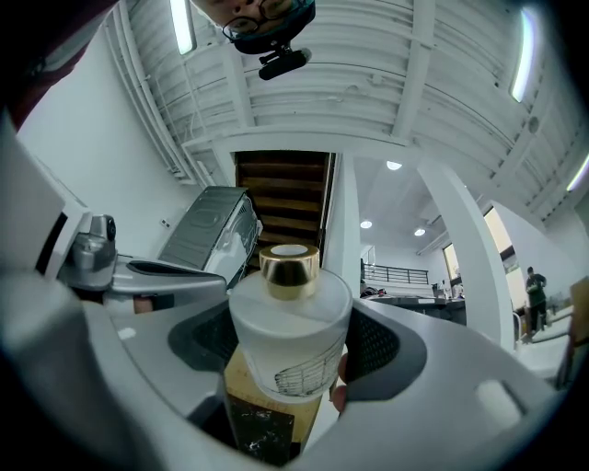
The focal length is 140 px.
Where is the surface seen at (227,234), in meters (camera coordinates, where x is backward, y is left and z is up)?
(-0.948, 0.485, -0.015)

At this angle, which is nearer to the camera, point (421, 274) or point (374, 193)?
point (374, 193)

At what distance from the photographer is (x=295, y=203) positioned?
180.9 cm

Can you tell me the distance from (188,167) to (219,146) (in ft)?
2.641

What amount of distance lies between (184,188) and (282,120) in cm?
217.6

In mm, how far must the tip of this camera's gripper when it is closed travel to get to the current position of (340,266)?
682

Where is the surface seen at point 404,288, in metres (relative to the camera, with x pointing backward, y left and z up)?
(-4.540, -4.405, -2.275)

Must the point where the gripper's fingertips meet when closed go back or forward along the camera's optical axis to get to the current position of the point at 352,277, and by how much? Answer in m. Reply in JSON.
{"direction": "forward", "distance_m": 0.523}

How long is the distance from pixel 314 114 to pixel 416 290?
6756mm

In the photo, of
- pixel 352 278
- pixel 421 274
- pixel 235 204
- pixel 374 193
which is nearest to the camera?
pixel 352 278

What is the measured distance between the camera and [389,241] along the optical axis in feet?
17.796

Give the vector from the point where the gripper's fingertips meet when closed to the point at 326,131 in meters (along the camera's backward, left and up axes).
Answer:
(-1.028, -0.302, 1.008)

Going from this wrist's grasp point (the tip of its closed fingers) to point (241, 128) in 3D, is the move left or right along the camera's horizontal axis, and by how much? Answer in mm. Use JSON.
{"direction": "left", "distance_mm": 582}

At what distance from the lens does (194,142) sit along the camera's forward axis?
1358 millimetres

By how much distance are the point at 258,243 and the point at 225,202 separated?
1257mm

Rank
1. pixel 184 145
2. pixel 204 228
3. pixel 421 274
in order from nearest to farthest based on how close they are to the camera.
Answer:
pixel 204 228
pixel 184 145
pixel 421 274

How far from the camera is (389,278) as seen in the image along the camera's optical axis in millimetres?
4898

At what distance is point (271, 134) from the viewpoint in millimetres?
1264

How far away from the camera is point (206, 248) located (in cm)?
81.7

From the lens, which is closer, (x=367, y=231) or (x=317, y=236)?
(x=317, y=236)

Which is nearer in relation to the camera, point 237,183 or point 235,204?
point 235,204

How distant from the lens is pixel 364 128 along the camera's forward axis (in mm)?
1186

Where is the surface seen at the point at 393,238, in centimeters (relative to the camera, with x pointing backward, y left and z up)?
(-520.0, -417.4, -28.7)

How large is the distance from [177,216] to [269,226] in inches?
71.43

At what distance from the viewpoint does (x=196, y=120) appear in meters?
1.353

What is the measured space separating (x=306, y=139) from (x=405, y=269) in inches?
253.09

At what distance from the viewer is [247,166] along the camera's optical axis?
1.710 m
